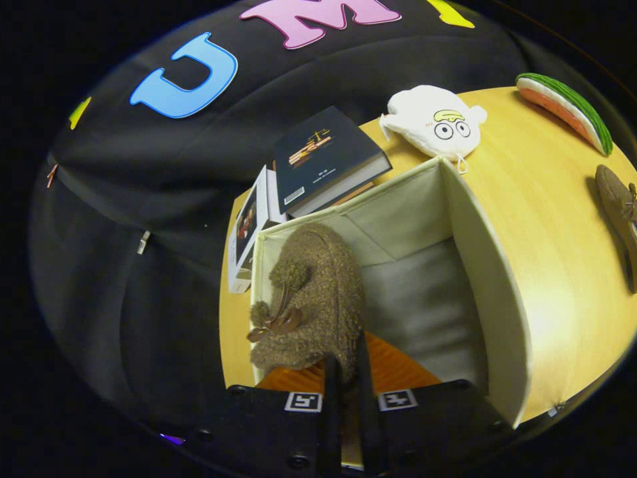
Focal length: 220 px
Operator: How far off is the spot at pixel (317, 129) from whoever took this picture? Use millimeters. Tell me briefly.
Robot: The depth of the spot at pixel (317, 129) is 363 mm.
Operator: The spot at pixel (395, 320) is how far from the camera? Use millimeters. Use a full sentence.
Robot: Judging by eye, the spot at pixel (395, 320) is 249 mm from the camera.
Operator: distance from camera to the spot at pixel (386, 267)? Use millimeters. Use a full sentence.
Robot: The spot at pixel (386, 267) lies at roughly 285 mm from the camera.
